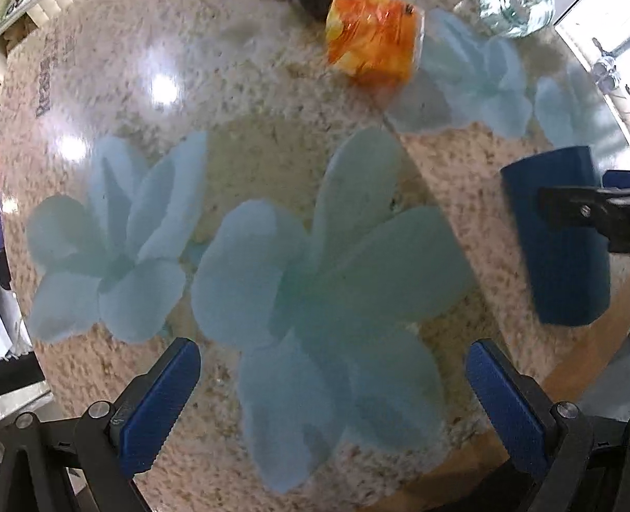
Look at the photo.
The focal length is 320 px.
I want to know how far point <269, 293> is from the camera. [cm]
19.2

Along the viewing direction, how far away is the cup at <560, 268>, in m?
0.166

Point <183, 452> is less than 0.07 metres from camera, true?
No

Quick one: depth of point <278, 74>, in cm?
20.8

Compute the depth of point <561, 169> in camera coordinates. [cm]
14.8

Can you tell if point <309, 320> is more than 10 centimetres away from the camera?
Yes

